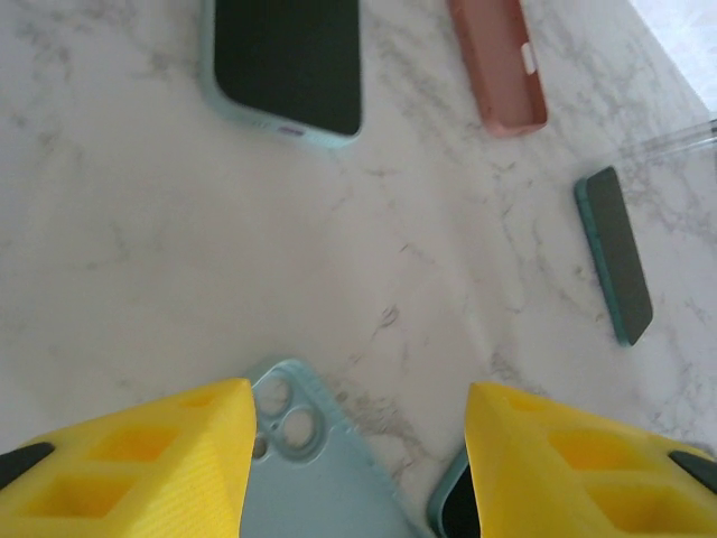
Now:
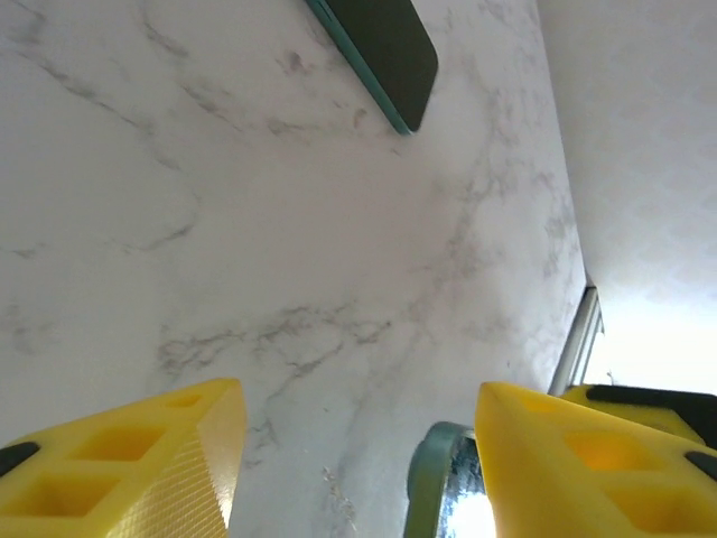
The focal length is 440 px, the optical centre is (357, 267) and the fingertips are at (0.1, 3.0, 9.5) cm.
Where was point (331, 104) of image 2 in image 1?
[588, 301]
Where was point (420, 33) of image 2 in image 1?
[645, 291]
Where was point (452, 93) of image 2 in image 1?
[657, 341]
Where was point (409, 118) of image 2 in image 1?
[629, 332]
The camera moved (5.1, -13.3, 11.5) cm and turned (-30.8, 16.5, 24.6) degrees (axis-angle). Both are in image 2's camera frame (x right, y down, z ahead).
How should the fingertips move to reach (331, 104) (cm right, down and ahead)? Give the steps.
Same point in image 1: (588, 301)
Lens distortion: small
Without the rotation = (588, 301) rotated by (30.8, -16.5, -24.6) degrees = (408, -19)
Disparity in y = -19 - 104 = -123 px
Pixels from centre = -19 - 267 = -286 px
Depth = (focal length × move down - pixels from centre × move ahead) / disparity = (440 × (-13.3) - (-286) × 11.5) / (-123) = (-5852 - (-3289)) / (-123) = -2563 / (-123) = 20.8 cm
Right of the camera = (x - centre x) × depth / focal length = (331 - 357) × 20.8 / 440 = -1.2 cm
Down from the camera = (y - centre y) × depth / focal length = (104 - 267) × 20.8 / 440 = -7.7 cm
From the fingertips = (right, down, depth) - fingertips = (-1.2, -7.7, 20.8) - (0.1, 3.0, 9.5) = (-1.3, -10.7, 11.3) cm
Would closing now pinch that exact spot? no
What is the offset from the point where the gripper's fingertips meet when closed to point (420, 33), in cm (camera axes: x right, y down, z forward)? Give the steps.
Same point in image 1: (645, 291)
Lens distortion: small
Without the rotation = (645, 291) rotated by (30.8, -16.5, -24.6) degrees = (457, -53)
Disparity in y = -53 - 33 = -86 px
Pixels from centre = -53 - 267 = -320 px
Depth = (focal length × move down - pixels from centre × move ahead) / disparity = (440 × (-13.3) - (-320) × 11.5) / (-86) = (-5852 - (-3680)) / (-86) = -2172 / (-86) = 25.3 cm
Right of the camera = (x - centre x) × depth / focal length = (420 - 357) × 25.3 / 440 = 3.6 cm
Down from the camera = (y - centre y) × depth / focal length = (33 - 267) × 25.3 / 440 = -13.5 cm
From the fingertips = (right, down, depth) - fingertips = (3.6, -13.5, 25.3) - (0.1, 3.0, 9.5) = (3.5, -16.5, 15.8) cm
Would closing now pinch that exact spot? no
